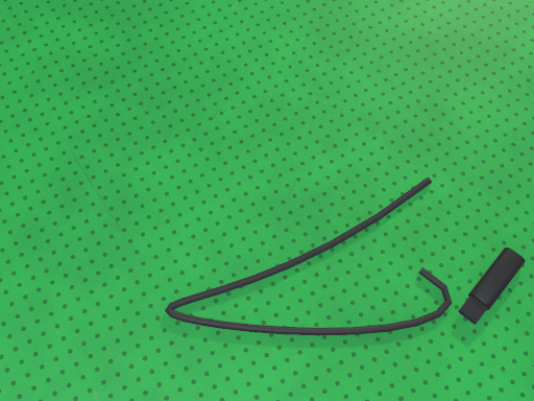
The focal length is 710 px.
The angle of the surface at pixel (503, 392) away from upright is 90°.
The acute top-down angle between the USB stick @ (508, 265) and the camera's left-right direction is 49°.
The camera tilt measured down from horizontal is 64°.
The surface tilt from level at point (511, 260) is 1°.
